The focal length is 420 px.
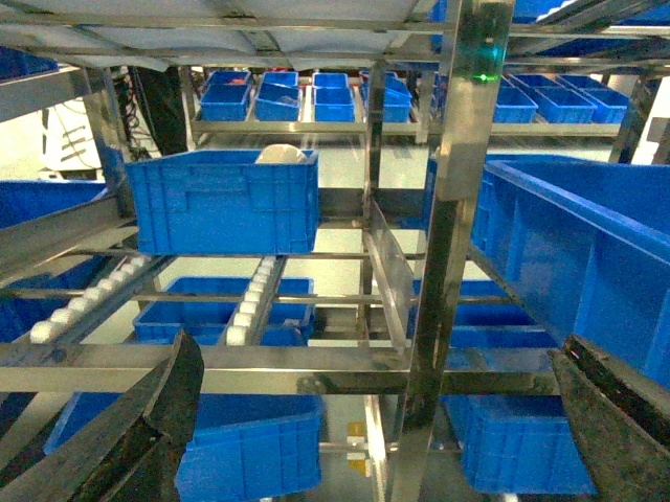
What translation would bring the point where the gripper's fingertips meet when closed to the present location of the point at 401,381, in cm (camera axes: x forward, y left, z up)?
(37.4, -5.2, -11.2)

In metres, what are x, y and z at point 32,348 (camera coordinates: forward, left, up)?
(0.488, 0.366, -0.102)

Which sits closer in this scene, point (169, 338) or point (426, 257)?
point (426, 257)

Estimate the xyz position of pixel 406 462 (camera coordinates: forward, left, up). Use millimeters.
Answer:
(557, -78, -266)

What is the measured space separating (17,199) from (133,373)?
1.060 metres

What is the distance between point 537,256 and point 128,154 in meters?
0.954

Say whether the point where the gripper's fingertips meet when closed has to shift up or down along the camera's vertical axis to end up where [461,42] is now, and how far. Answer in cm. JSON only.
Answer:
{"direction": "up", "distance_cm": 18.2}

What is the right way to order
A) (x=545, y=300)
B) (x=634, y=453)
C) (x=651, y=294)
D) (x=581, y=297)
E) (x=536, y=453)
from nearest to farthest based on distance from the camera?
(x=634, y=453), (x=651, y=294), (x=581, y=297), (x=545, y=300), (x=536, y=453)

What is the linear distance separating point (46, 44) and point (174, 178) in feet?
1.027

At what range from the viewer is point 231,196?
72.7 cm

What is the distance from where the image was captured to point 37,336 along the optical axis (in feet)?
1.659

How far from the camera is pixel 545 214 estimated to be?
523 millimetres

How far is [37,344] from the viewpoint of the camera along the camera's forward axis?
0.494 meters

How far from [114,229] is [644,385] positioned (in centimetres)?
111.0

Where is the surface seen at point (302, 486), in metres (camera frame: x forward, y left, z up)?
(0.761, 0.082, -0.408)

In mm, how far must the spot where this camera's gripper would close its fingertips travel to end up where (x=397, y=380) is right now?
392

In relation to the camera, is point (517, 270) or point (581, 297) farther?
point (517, 270)

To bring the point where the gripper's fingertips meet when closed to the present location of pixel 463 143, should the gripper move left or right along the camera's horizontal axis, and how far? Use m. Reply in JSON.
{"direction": "right", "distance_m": 0.085}

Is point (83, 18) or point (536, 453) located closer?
point (83, 18)

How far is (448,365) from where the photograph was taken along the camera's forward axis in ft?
1.563

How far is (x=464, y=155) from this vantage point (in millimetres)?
346

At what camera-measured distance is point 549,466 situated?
0.733 meters

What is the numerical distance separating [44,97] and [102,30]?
364 millimetres

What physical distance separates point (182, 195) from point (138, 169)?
8.2cm

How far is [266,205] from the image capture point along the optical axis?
0.739 metres

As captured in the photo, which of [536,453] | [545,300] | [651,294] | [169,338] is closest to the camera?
[651,294]

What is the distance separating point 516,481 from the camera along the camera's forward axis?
29.54 inches
